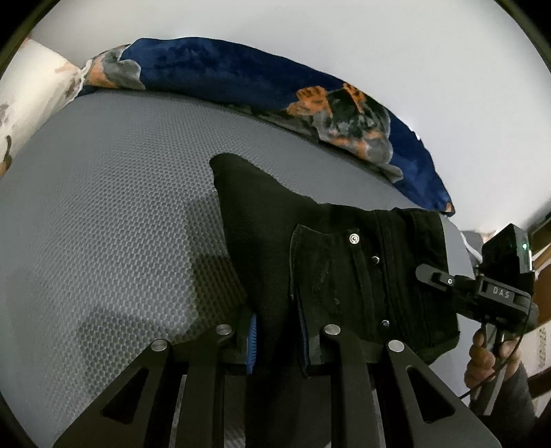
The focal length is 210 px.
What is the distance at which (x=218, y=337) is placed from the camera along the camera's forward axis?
7.9 centimetres

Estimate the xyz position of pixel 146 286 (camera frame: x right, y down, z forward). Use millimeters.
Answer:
(-105, 42, 147)

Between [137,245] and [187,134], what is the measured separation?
0.165 m

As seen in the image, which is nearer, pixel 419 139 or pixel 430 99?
pixel 430 99

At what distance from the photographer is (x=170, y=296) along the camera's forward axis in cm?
15.2

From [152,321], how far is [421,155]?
540mm

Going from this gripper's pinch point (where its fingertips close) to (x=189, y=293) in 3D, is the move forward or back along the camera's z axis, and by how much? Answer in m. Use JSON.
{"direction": "forward", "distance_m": 0.029}

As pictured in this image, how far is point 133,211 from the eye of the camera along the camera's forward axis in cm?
16.9

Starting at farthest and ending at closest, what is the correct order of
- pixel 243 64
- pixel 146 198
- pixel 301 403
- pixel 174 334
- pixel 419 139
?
pixel 419 139, pixel 243 64, pixel 146 198, pixel 174 334, pixel 301 403

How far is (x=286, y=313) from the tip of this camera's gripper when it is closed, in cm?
2.6

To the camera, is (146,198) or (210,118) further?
(210,118)

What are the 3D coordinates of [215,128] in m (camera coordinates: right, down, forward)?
(-0.086, -0.153, 0.268)

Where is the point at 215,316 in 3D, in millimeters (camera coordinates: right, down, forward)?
(-49, 65, 160)

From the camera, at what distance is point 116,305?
128 millimetres

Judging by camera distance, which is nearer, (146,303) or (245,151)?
(146,303)

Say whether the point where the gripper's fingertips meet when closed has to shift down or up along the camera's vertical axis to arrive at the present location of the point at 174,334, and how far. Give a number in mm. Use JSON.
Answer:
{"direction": "down", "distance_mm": 42}

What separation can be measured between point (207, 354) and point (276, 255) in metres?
0.064

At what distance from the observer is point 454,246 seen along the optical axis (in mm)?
469

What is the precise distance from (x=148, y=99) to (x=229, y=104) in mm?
140

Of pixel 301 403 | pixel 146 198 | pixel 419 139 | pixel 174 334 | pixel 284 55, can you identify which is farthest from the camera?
pixel 419 139

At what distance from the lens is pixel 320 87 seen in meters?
0.275

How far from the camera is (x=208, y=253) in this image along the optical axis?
0.603 ft

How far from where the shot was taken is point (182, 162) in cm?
21.8

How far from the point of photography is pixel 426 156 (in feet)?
1.264

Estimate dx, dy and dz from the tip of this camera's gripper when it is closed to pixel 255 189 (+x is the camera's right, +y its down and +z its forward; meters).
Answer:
(-0.013, -0.065, 0.007)

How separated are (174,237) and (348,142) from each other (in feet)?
1.047

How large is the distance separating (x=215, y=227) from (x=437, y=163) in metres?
0.599
